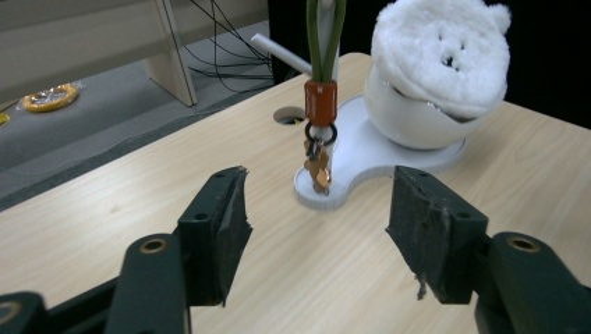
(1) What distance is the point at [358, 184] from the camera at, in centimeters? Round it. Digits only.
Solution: 33
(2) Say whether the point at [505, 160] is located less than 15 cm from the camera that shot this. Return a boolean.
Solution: false
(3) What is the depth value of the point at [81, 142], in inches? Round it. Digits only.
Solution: 58
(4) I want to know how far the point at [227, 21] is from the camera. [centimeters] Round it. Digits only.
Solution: 156
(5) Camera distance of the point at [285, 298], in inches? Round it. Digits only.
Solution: 10
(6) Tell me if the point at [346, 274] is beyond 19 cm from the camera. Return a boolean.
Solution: true
